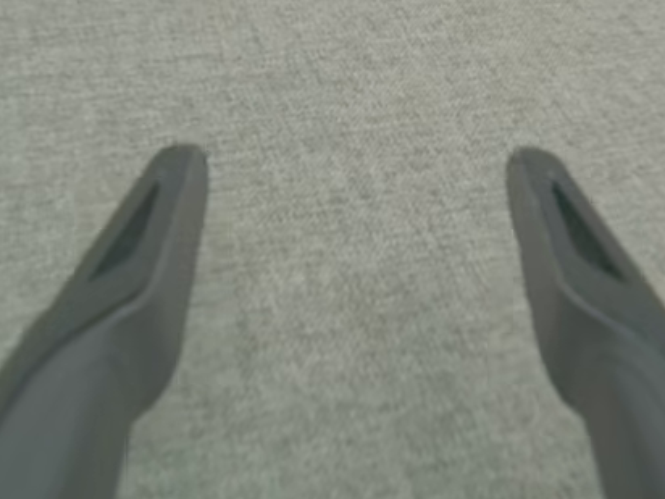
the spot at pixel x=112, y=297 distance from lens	81 millimetres
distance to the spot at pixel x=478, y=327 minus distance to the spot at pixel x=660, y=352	56 millimetres
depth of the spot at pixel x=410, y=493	115 millimetres
